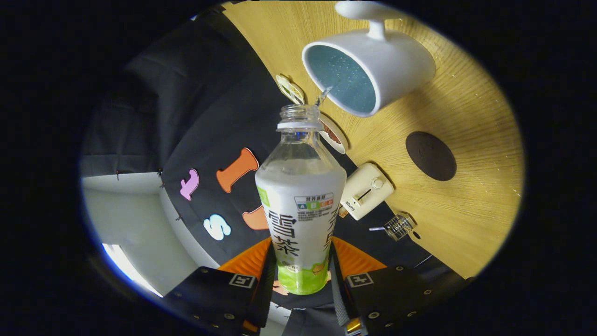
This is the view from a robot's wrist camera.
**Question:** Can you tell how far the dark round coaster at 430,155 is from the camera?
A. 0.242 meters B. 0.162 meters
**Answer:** B. 0.162 meters

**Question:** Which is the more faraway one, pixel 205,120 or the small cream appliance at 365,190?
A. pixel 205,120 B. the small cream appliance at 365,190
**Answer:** A. pixel 205,120

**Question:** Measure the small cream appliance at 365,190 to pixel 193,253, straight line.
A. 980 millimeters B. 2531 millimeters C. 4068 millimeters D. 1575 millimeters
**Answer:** B. 2531 millimeters

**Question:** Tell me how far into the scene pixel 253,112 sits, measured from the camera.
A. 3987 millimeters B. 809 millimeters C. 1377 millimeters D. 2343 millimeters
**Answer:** B. 809 millimeters

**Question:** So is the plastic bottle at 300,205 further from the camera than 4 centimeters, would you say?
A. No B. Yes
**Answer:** B. Yes

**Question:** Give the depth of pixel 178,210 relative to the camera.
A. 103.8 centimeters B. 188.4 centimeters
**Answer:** A. 103.8 centimeters

